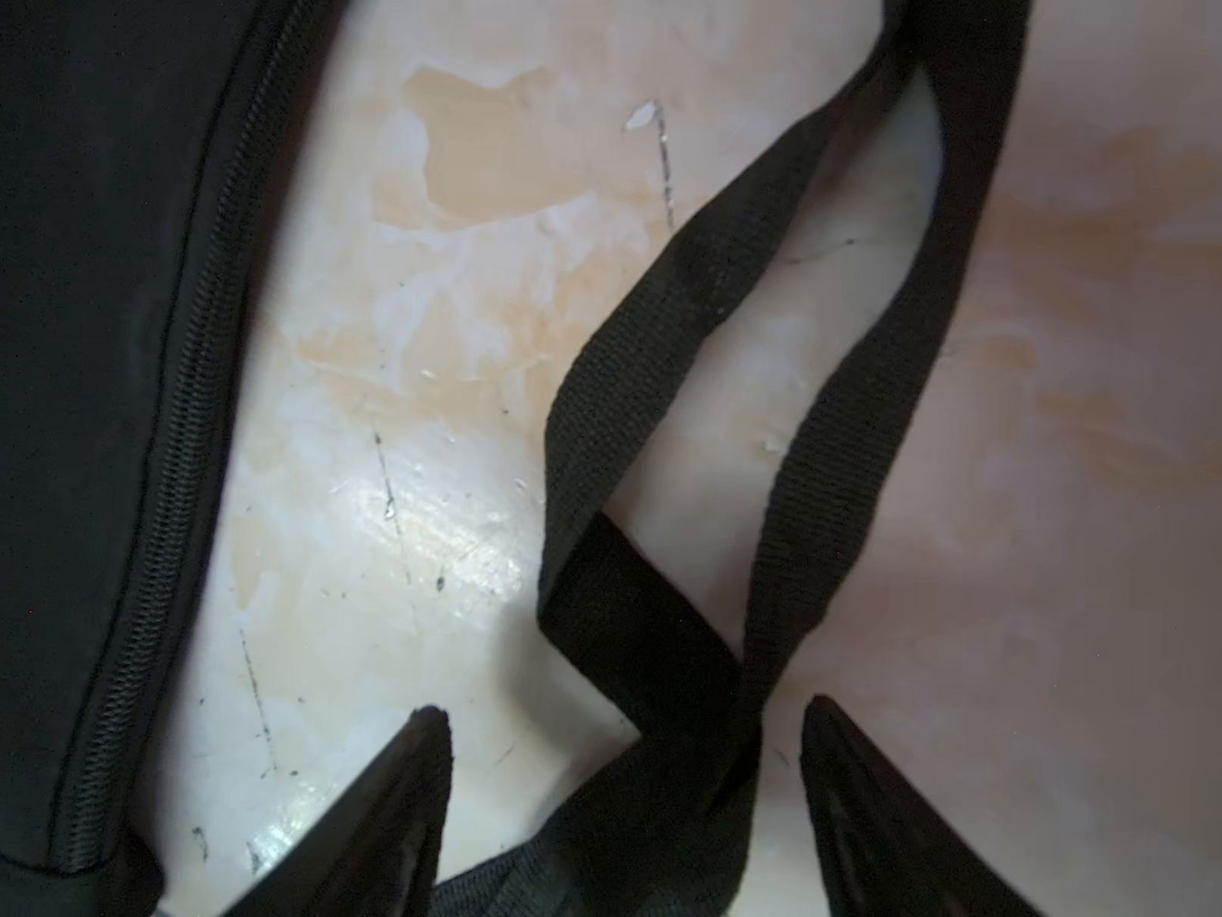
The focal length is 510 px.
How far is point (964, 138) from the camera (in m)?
0.092
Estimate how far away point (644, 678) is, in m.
0.104
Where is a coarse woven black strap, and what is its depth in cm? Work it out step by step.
Position in the image: (641, 845)
Endpoints: (558, 393), (873, 511)
Apparent size = √((873 - 558)² + (511 - 393)²) = 336 px
Real size ≈ 6.4 cm
Distance = focal length × real size / apparent size = 510 × 6.4 / 336 = 9.7 cm
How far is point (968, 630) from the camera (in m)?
0.102
